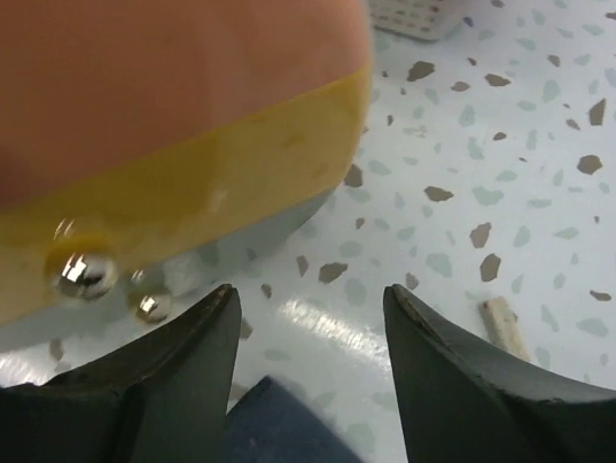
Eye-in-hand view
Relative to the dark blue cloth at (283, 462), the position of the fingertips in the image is higher.
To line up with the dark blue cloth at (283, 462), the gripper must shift left.
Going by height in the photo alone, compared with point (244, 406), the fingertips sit higher.
